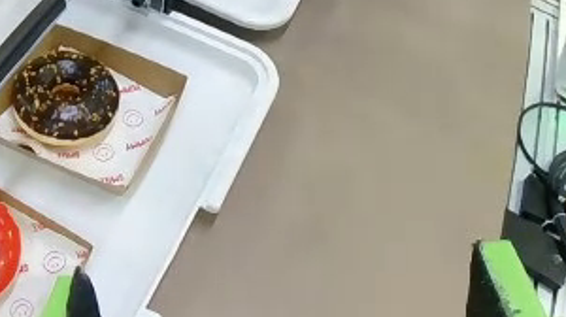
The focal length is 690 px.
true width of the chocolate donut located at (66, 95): 8.9 centimeters
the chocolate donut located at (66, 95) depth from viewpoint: 57.1 centimeters
